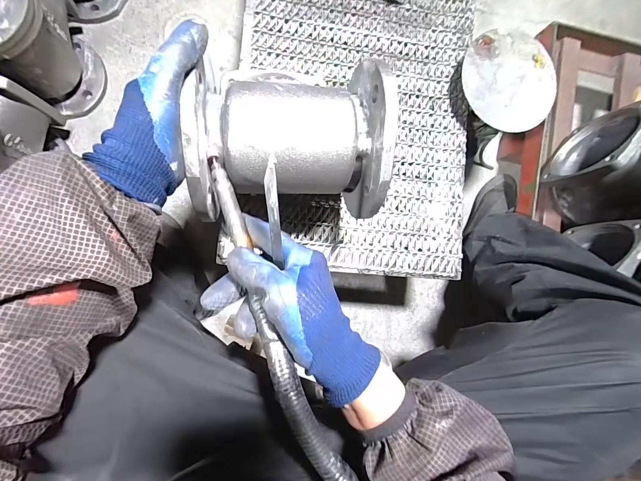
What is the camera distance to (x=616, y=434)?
0.949 feet

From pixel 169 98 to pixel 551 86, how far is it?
584 mm

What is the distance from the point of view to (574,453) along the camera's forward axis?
29.4 centimetres

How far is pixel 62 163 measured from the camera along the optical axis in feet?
0.652

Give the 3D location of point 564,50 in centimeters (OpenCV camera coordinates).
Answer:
(51.4, -40.0, 64.1)

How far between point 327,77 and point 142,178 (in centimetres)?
37.8

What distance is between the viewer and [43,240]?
0.647ft

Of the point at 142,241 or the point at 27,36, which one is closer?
the point at 142,241

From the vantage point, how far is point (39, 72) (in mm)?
517

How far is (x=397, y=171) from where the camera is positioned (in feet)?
1.656

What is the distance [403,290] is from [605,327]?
1.335ft

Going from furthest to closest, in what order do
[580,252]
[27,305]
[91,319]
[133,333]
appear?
[580,252]
[133,333]
[91,319]
[27,305]

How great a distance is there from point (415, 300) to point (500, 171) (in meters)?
0.376

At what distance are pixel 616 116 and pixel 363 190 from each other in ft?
1.782

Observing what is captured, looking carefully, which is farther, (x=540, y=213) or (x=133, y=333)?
(x=540, y=213)

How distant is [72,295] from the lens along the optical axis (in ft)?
0.669

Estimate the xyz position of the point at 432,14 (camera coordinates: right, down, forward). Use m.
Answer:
(0.192, -0.387, 0.523)

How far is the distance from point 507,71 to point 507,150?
27.5 cm

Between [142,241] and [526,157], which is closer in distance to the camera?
[142,241]

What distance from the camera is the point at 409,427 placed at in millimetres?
228

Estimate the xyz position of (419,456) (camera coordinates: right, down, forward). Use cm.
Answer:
(7.0, 15.3, 21.5)

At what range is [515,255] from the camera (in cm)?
51.3

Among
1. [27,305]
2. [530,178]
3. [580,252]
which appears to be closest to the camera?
[27,305]
